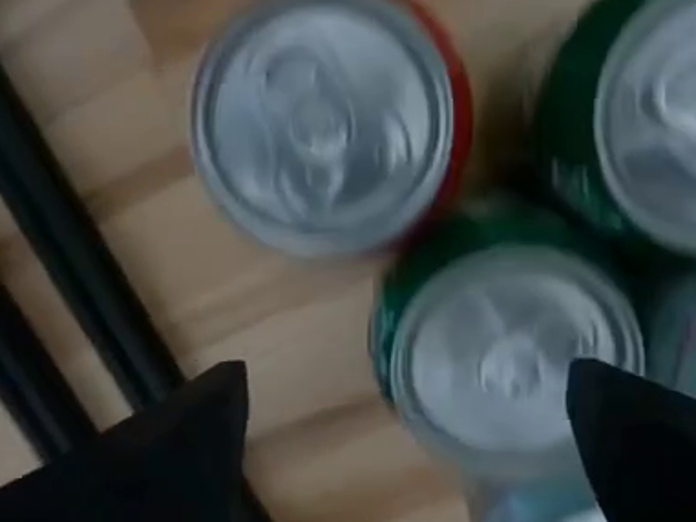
Say the depth of the red can located at (326, 117).
A: 120 mm B: 60 mm C: 170 mm D: 85 mm
-> A
Estimate depth: the point at (399, 30).
A: 182 mm B: 116 mm C: 74 mm D: 285 mm
-> B
Seen from the camera, which is farther off, the point at (477, 302) or the point at (326, 292)?
A: the point at (477, 302) B: the point at (326, 292)
-> B
